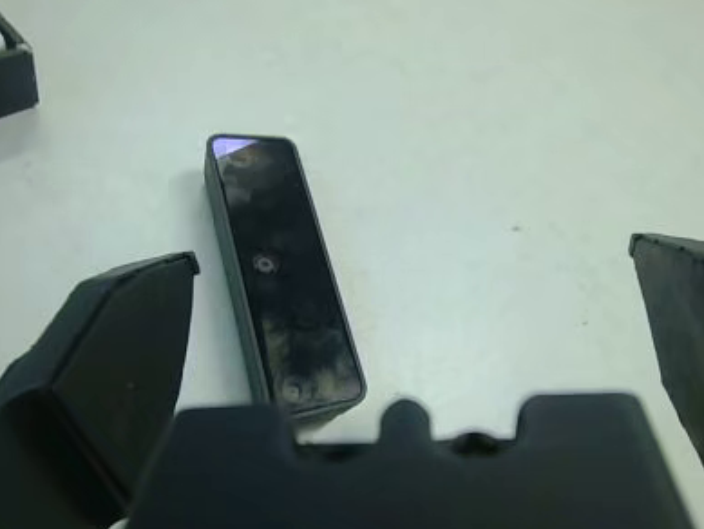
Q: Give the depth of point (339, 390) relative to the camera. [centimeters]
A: 14.4 centimeters
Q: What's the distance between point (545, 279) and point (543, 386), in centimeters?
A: 4.9 centimeters
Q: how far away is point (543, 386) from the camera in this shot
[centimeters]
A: 18.6 centimeters
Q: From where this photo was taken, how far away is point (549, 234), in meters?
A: 0.229 meters
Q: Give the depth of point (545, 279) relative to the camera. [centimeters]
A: 21.4 centimeters
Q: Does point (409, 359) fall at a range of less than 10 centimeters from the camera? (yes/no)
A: no
